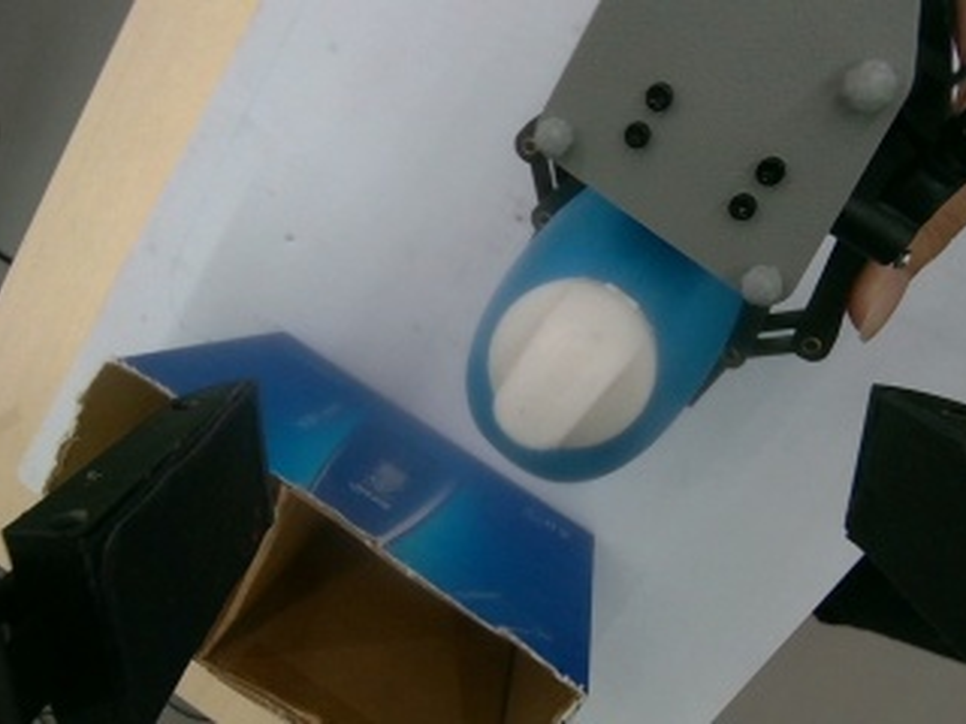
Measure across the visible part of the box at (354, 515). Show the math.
Physical span ≈ 17.6 cm
Edge pixels: (238, 690), (417, 421)
Span in pixels = √((417 - 238)² + (690 - 421)²) = 323 px
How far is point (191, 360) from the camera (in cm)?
32.2
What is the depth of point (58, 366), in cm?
48.9
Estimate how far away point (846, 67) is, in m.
0.10
